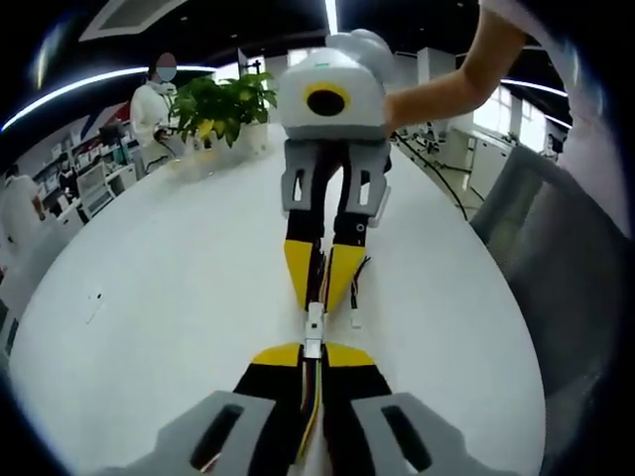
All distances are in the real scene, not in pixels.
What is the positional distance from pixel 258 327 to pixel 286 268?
7.8 centimetres

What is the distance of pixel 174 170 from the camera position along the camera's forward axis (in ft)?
1.757

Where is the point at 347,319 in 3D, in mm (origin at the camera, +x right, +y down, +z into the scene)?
(29, 66, 177)

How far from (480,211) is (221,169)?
2.196ft

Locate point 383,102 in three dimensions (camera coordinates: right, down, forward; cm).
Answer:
(4.5, -9.5, 11.0)

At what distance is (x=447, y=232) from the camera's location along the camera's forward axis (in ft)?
0.868

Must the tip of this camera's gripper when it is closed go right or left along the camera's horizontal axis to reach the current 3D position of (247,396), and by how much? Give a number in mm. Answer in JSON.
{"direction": "left", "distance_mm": 21}

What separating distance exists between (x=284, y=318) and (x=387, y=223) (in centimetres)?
19.6

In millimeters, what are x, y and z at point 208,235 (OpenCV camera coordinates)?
(-164, -15, 293)

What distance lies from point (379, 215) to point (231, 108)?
579 millimetres

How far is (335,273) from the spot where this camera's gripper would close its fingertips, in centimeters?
3.8

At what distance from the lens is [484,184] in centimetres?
188.0

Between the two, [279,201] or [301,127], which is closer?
[301,127]

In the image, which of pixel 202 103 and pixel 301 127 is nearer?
pixel 301 127

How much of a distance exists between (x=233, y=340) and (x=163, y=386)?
9.0 centimetres

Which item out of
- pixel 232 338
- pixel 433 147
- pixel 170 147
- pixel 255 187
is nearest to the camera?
pixel 232 338

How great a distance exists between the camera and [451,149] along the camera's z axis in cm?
261.0

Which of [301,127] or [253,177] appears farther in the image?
[253,177]

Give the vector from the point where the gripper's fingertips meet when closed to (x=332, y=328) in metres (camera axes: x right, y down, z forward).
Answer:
(0.017, 0.021, 0.046)

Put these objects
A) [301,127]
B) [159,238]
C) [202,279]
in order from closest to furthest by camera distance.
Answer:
[301,127]
[202,279]
[159,238]

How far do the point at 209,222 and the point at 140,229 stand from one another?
20.2cm

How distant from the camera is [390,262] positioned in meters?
0.229

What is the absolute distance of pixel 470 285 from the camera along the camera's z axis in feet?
0.619

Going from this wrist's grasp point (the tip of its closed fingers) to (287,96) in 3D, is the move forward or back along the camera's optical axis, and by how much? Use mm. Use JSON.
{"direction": "back", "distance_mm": 19}

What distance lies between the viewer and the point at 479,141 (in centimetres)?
179.3

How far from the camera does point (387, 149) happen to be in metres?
0.141

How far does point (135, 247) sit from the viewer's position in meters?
0.285
